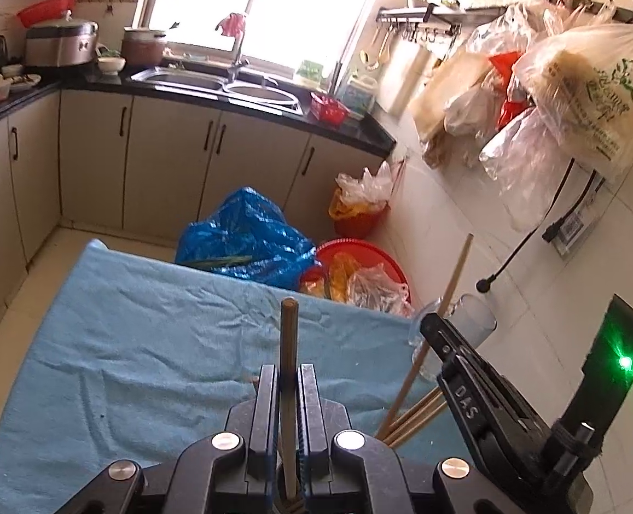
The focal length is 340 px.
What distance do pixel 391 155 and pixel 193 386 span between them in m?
1.238

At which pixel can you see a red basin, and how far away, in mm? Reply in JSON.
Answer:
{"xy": [362, 262], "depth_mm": 1020}

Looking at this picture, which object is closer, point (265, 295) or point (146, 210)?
point (265, 295)

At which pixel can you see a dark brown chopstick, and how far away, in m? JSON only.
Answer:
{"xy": [289, 328], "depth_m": 0.129}

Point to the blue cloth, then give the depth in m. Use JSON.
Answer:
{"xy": [127, 350], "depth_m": 0.372}

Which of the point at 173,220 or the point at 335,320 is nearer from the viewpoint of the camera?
the point at 335,320

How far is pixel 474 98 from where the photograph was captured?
2.510 feet

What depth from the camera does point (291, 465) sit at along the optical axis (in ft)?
0.398

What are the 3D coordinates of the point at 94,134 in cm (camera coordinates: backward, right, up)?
(-112.8, -91.4, 54.6)

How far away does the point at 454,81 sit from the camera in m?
0.858

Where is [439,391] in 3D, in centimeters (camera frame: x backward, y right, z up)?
(-26.5, 11.0, -11.5)

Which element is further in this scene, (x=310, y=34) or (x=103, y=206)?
(x=310, y=34)

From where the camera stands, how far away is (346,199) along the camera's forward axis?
122.5 centimetres

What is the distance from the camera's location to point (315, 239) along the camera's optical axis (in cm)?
162.4

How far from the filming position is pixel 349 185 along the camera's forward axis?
4.029 ft

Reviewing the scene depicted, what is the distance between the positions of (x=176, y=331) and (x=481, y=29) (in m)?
0.932

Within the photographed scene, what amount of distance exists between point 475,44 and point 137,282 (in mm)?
926

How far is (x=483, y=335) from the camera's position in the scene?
48.2cm

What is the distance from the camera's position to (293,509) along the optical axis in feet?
0.730

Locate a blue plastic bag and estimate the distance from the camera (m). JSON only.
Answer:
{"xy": [247, 240], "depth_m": 0.857}

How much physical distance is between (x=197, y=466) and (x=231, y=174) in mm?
1393
